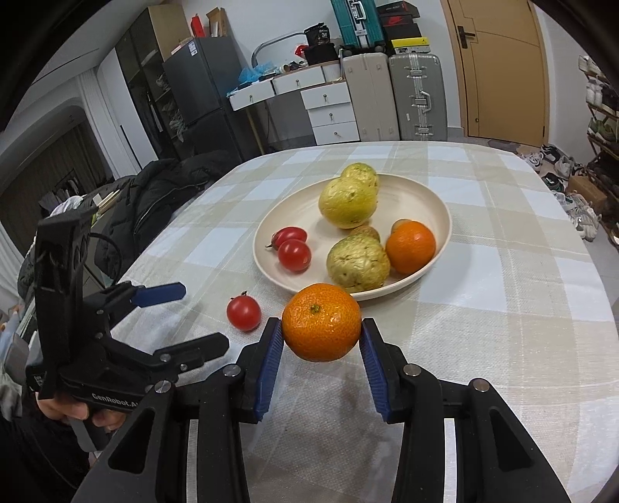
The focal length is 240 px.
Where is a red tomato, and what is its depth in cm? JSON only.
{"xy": [243, 313], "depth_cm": 17.7}
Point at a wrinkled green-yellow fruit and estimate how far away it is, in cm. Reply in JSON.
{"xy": [358, 262], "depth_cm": 15.6}
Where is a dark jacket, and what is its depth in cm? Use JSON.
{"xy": [166, 184], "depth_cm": 68.2}
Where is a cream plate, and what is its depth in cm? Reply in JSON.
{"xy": [402, 198], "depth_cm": 26.2}
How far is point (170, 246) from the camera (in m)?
0.356
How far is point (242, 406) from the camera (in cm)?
6.5
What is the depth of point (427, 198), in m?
0.233
